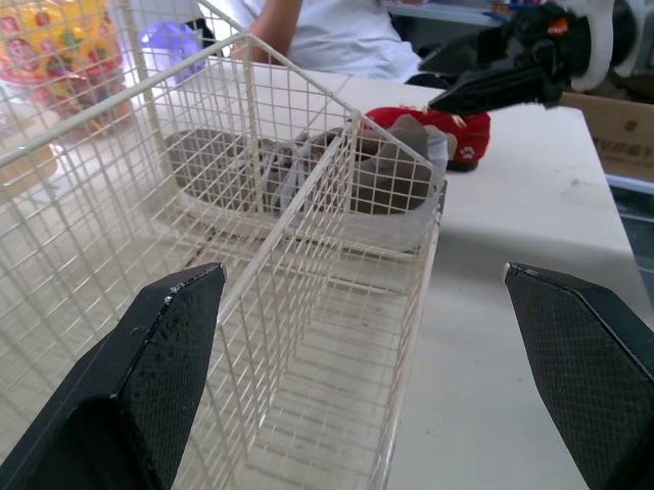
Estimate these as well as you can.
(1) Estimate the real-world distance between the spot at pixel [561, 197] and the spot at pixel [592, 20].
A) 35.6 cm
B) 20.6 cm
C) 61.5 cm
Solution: B
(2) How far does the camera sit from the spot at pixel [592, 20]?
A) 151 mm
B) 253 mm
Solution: B
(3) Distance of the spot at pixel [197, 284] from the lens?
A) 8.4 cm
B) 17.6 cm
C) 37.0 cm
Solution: A
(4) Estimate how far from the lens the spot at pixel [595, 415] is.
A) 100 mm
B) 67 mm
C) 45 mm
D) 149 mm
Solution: B
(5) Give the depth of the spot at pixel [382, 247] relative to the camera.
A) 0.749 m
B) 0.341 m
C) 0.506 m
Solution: B
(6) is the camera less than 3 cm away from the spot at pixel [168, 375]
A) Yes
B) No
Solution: B
